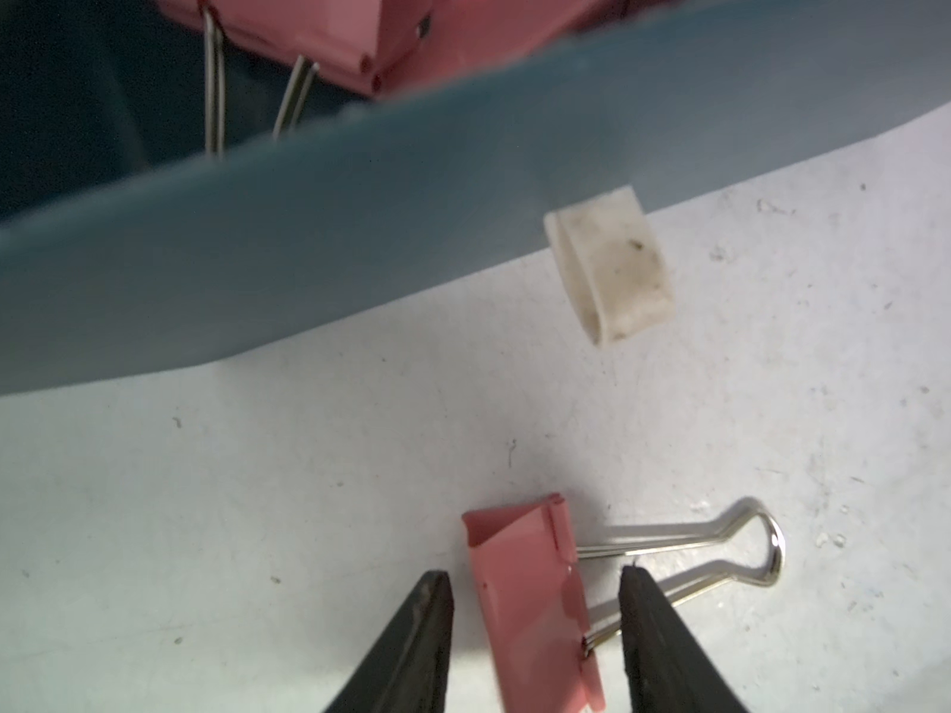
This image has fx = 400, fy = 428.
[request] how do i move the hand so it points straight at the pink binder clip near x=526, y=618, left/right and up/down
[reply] 0.1cm to the right, 0.4cm down.
